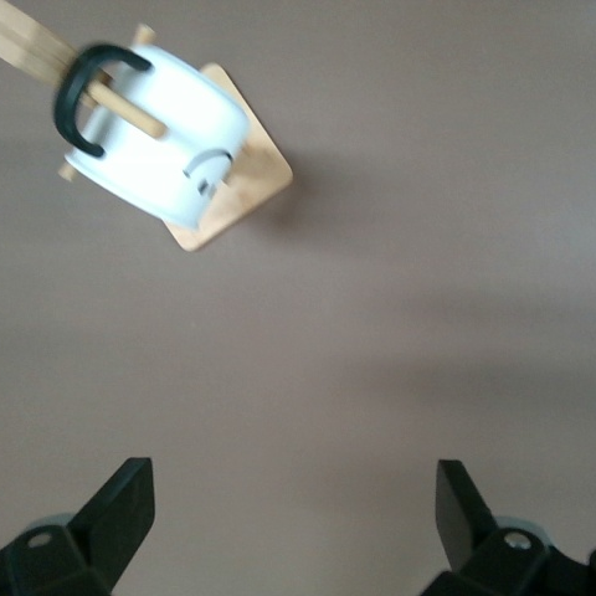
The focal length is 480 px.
Distance from the jaw tips to the white cup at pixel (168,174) along the approach axis?
14.3 cm
What side-to-side motion aligns the claw with the black handle?
11.2 cm left
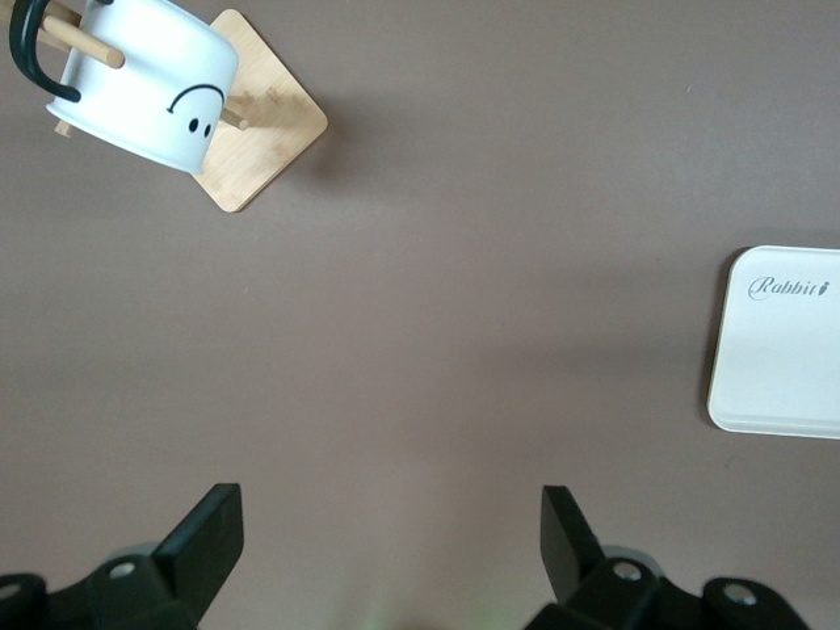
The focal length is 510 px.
Distance from the jaw tips to the black handle along the approach axis?
12.0 cm
What side-to-side motion aligns the claw with the white cup?
15.2 cm left
